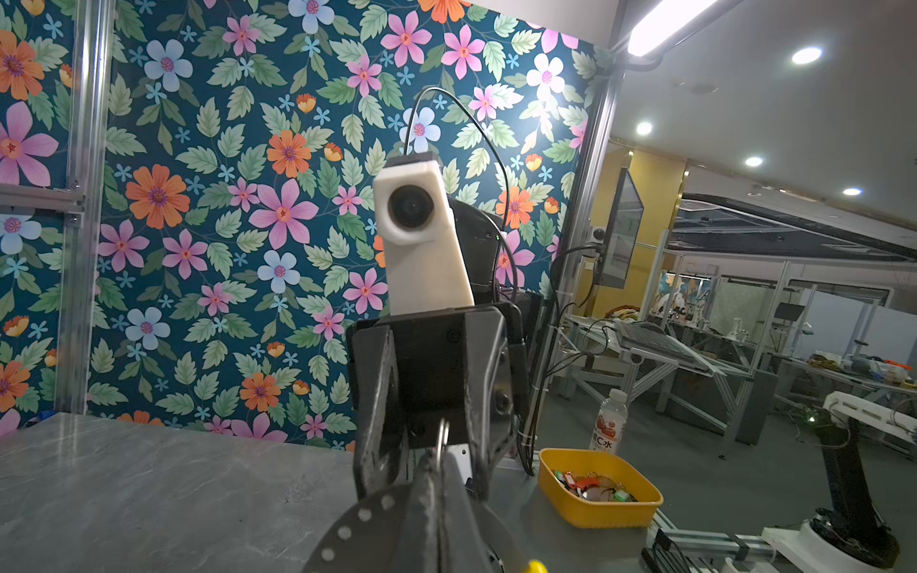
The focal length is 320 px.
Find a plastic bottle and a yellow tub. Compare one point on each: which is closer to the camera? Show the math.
Plastic bottle: at (613, 410), depth ≈ 84.5 cm
Yellow tub: at (584, 514), depth ≈ 62.2 cm
Comparison: 62.2 < 84.5
Closer: yellow tub
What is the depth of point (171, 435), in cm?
64.4
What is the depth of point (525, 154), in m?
0.728
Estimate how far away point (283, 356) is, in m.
0.743
